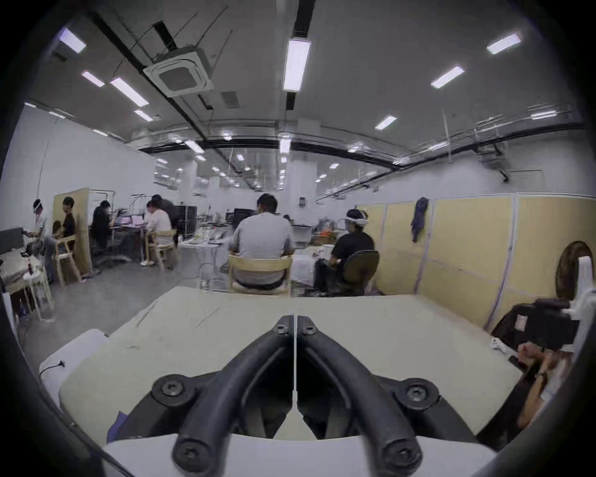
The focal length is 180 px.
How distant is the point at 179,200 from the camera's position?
22.789 ft

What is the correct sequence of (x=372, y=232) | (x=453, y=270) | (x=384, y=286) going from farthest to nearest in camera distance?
(x=372, y=232)
(x=384, y=286)
(x=453, y=270)

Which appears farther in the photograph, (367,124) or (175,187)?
(175,187)

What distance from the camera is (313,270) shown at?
221.9 centimetres

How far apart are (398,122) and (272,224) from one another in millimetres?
6988

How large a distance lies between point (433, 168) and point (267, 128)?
7148mm

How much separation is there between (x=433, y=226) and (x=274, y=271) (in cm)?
169.3

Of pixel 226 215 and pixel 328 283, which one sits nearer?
pixel 328 283

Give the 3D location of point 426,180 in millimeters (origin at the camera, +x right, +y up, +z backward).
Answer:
(5535, 2541, -6041)

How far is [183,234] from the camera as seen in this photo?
5712 millimetres

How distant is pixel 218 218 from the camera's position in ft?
24.515

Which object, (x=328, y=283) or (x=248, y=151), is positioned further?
(x=248, y=151)

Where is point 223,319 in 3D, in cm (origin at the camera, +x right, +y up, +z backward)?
(-39.1, -41.6, -80.7)

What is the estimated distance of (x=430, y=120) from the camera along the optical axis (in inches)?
165.75

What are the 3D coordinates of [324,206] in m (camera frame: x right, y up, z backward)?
(1.144, 1.455, -7.527)

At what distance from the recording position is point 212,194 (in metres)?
7.328

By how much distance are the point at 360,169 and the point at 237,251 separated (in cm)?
847.8

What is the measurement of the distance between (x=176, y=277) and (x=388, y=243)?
327.9cm

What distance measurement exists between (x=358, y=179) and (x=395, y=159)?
7.398ft

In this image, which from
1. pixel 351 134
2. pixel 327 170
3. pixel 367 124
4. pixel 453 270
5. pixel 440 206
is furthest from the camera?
pixel 327 170

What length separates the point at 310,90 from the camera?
439.0 centimetres

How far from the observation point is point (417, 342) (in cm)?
65.5

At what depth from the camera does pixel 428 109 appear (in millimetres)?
3697
